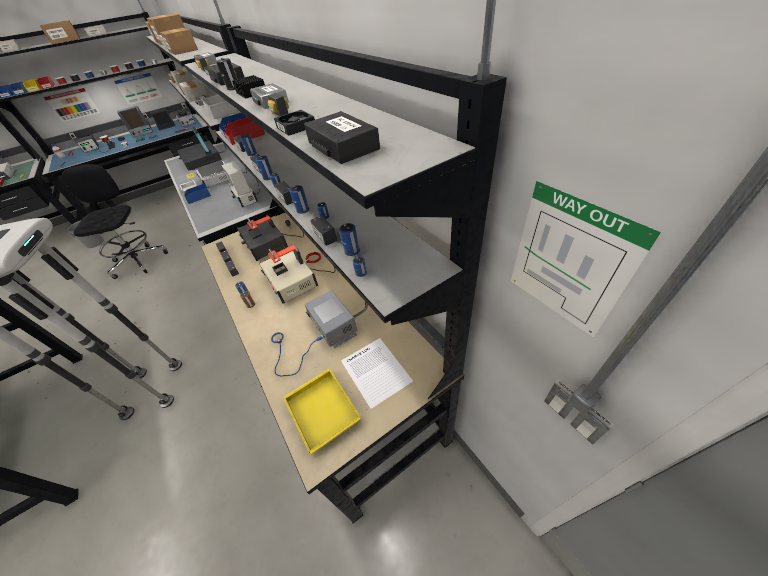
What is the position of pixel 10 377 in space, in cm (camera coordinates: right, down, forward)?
(-314.4, 75.3, 269.3)

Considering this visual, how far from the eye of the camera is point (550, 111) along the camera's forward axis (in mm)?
582

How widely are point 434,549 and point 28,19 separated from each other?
6055mm

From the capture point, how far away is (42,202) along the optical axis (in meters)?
3.686

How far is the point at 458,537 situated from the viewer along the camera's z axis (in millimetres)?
1666

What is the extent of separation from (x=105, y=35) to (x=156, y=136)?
102.3cm

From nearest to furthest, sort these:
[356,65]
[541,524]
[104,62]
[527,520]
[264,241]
[356,65] → [541,524] → [527,520] → [264,241] → [104,62]

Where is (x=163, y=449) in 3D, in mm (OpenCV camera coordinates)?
(-1476, 1081, 2141)

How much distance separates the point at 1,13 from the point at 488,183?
550.0 cm

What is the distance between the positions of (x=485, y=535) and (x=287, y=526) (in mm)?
1069

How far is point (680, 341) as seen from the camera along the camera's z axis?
581 millimetres

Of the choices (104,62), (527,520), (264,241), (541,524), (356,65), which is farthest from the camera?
(104,62)

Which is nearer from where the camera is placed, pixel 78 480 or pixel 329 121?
pixel 329 121

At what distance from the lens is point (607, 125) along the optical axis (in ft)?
1.697

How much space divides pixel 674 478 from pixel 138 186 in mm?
6089

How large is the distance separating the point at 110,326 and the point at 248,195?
1.892m

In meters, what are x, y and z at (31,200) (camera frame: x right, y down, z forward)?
(-3.994, -0.992, 3.625)

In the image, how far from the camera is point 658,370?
644 mm

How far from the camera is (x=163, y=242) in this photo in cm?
387.7

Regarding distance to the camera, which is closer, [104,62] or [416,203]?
[416,203]

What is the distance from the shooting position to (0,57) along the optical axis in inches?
134.56

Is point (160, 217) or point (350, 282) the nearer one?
point (350, 282)

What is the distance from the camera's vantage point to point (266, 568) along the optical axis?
1.659m
